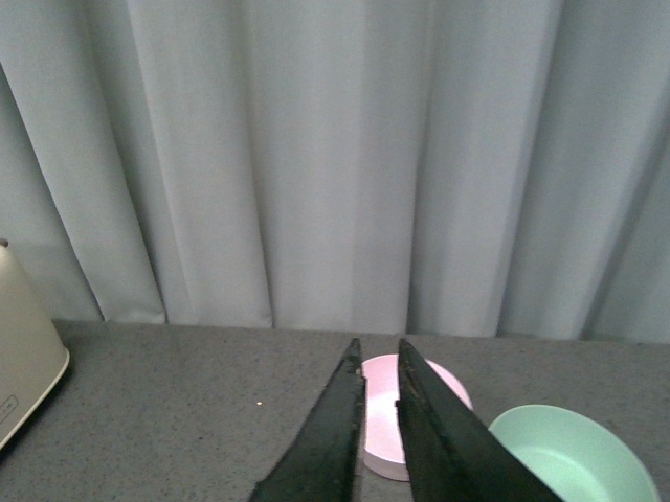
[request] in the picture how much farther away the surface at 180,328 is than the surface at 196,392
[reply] ~9 centimetres
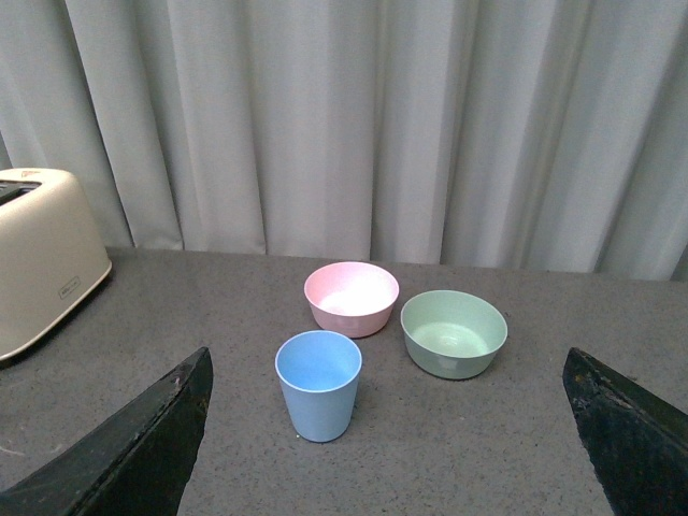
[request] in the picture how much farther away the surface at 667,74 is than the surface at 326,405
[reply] ~16 centimetres
